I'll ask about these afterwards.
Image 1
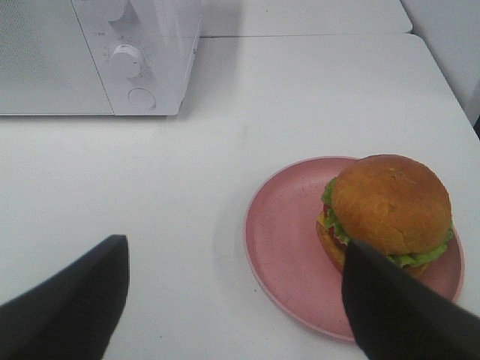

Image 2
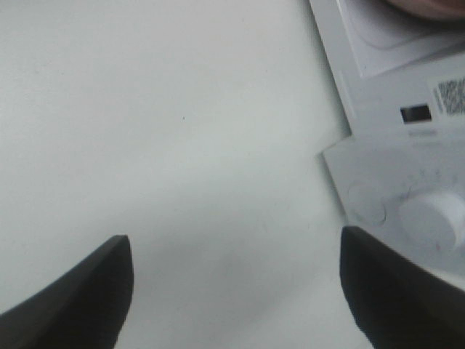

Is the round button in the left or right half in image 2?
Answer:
Right
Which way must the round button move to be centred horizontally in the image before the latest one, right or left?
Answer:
Right
